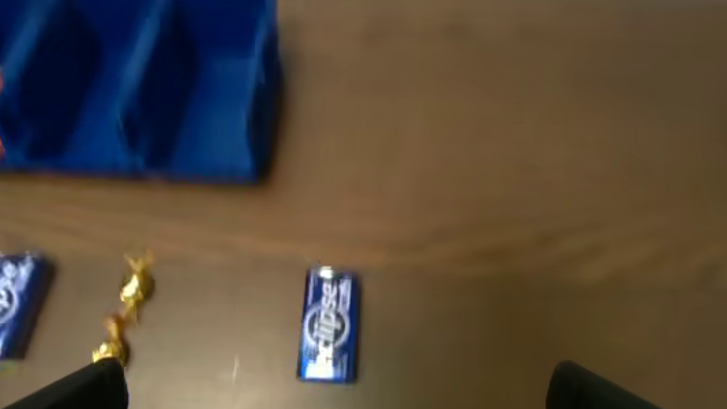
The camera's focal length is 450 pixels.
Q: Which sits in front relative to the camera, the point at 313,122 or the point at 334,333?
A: The point at 334,333
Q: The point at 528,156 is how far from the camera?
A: 41.2 cm
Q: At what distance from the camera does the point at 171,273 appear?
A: 34.4 cm
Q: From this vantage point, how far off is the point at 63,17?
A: 38.2 cm
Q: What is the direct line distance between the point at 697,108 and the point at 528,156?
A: 18.1 cm
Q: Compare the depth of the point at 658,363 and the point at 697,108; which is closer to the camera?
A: The point at 658,363
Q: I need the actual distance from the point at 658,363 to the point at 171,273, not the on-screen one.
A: 37.0 cm
